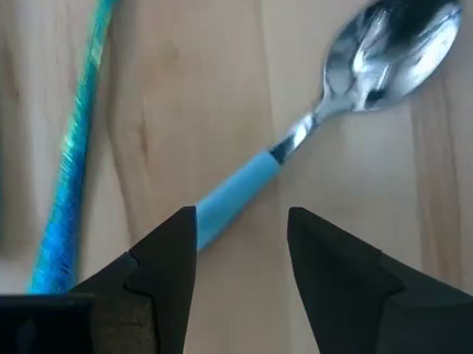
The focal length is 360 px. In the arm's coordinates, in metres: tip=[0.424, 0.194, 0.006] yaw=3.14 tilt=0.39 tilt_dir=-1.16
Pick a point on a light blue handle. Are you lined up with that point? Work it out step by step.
Light blue handle: pixel (237, 194)
Spot straight below the gripper: (246, 216)
Gap right in the picture ≈ -0.003 m
Gap up in the picture ≈ 0.008 m
Picture right, in the arm's axes = (cos(yaw), sin(yaw)) = (cos(3.14), sin(3.14)) = (-1.000, 0.002)
Picture up, in the arm's axes = (-sin(yaw), cos(yaw)) = (-0.002, -1.000)
Move = gap right · picture right + gap up · picture up = -0.003 · (-1.000, 0.002) + 0.008 · (-0.002, -1.000) = (0.003, -0.008) m
Goal = tip + move = (0.424, 0.194) + (0.003, -0.008) = (0.427, 0.186) m
Distance to move = √(0.003² + (-0.008)²) = 0.009 m
Lined up (within 0.02 m)? 0.009 < 0.02, so yes
